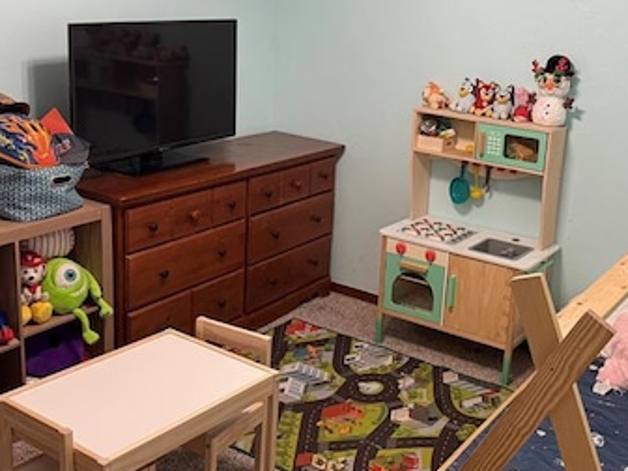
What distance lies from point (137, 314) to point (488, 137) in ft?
5.42

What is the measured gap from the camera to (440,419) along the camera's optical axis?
3154mm

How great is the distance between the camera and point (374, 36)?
387cm

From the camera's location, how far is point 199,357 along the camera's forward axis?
261 centimetres

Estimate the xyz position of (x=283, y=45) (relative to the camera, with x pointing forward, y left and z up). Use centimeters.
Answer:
(421, 16, 101)

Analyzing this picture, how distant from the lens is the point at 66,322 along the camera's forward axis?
309 centimetres

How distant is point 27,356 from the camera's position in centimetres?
313

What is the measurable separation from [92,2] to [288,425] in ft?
6.21

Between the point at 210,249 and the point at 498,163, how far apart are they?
131cm

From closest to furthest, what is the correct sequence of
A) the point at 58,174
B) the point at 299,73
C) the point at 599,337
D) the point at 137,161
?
the point at 599,337, the point at 58,174, the point at 137,161, the point at 299,73

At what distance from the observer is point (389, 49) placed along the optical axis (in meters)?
3.84

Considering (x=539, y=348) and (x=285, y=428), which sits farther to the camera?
(x=285, y=428)

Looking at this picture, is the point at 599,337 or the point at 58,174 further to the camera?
the point at 58,174

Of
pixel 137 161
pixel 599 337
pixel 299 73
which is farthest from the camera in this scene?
pixel 299 73

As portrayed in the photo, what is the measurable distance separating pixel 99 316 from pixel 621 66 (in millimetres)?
2334

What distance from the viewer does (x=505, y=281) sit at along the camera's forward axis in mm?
3356

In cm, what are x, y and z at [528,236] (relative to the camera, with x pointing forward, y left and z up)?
(366, -101, -1)

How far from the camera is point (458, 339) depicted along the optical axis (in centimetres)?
383

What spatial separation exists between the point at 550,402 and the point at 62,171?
2.10 meters

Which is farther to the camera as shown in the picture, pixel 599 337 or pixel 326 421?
pixel 326 421

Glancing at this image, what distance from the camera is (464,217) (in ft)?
12.6

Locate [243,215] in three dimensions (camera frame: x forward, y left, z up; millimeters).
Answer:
(3623, 306, 91)

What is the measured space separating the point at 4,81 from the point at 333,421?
179cm
